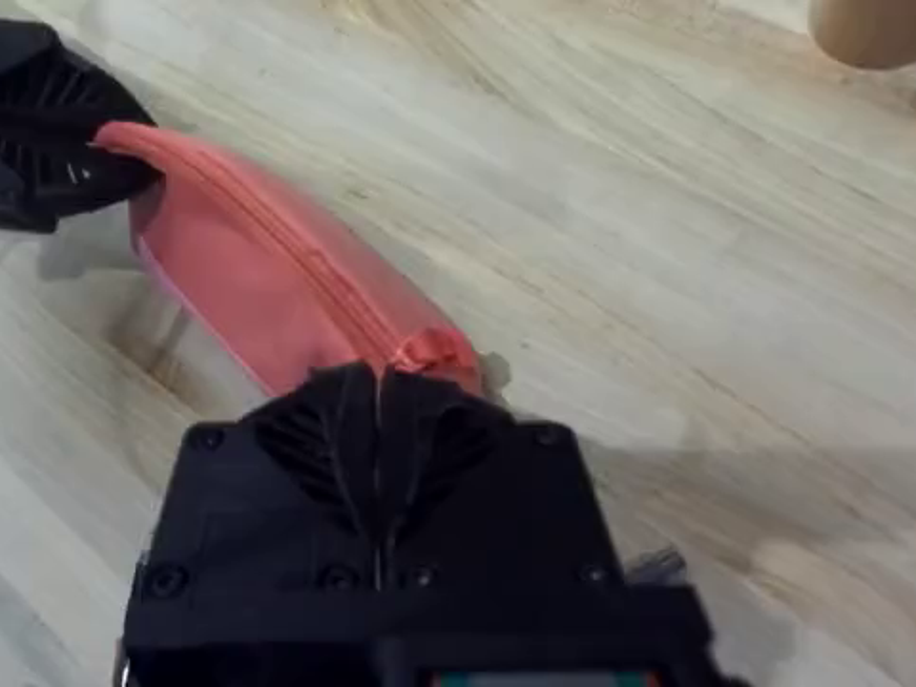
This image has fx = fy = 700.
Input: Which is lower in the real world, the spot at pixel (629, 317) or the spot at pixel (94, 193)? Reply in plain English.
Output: The one that's lower is the spot at pixel (629, 317).
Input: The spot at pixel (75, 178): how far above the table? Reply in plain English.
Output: Relative to the table, the height of the spot at pixel (75, 178) is 0.090 metres.
